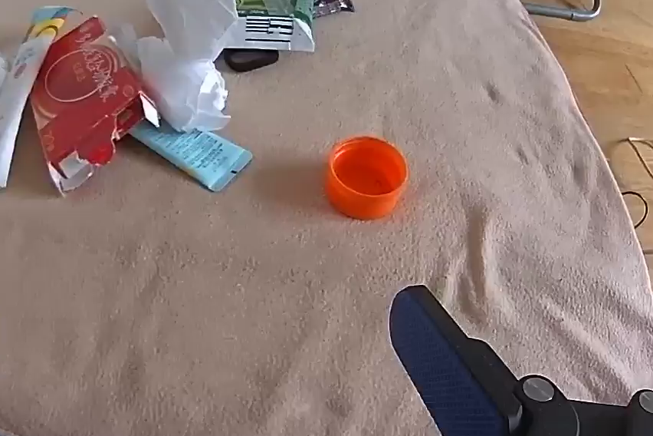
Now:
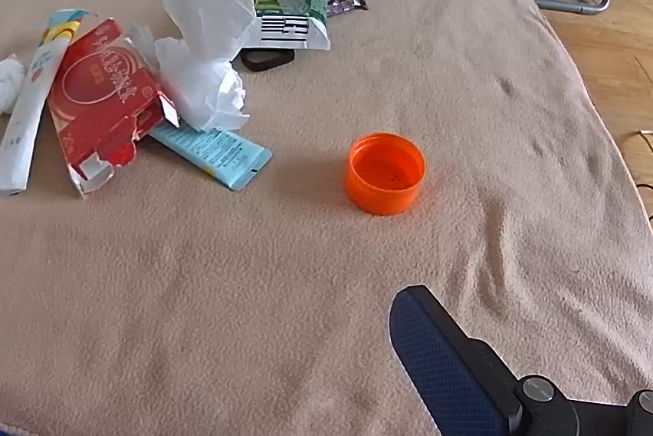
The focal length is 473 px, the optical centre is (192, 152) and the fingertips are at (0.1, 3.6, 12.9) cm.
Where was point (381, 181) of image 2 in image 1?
[362, 185]
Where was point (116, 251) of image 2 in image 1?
[93, 250]
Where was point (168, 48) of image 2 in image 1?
[150, 47]
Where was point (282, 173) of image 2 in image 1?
[261, 175]
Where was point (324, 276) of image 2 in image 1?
[302, 280]
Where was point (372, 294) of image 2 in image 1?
[350, 299]
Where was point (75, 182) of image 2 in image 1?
[54, 180]
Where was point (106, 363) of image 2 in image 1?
[82, 363]
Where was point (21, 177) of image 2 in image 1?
[1, 174]
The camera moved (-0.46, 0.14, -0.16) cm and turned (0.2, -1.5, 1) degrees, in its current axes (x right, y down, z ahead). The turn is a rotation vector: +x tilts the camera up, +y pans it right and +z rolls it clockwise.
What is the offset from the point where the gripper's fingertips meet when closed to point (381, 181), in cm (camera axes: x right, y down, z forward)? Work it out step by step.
Match in image 1: (362, 185)
Lens distortion: small
Without the rotation = (362, 185) rotated by (-0.2, 1.5, -1) degrees = (377, 184)
Disparity in x = 377 − 381 = -4 px, too small to triangulate
Depth by eye ≈ 27.0 cm
Right of the camera ≈ 11.4 cm
Down from the camera ≈ 1.7 cm
From the fingertips = (right, down, depth) − fingertips = (11.4, 1.7, 27.0) − (0.1, 3.6, 12.9) = (11.3, -1.9, 14.1) cm
Would the fingertips close on that exact spot? no
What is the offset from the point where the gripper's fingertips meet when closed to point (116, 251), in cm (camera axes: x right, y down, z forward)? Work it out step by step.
Match in image 1: (93, 250)
Lens distortion: small
Without the rotation = (93, 250) rotated by (-0.2, 1.5, -1) degrees = (108, 253)
Disparity in x = 108 − 116 = -8 px, too small to triangulate
Depth by eye ≈ 26.9 cm
Right of the camera = (x − centre x) × depth / focal length = (116 − 192) × 26.9 / 473 = -4.3 cm
Down from the camera = (y − centre y) × depth / focal length = (251 − 152) × 26.9 / 473 = 5.6 cm
From the fingertips = (right, down, depth) − fingertips = (-4.3, 5.6, 26.9) − (0.1, 3.6, 12.9) = (-4.4, 2.0, 14.0) cm
Would the fingertips close on that exact spot? no
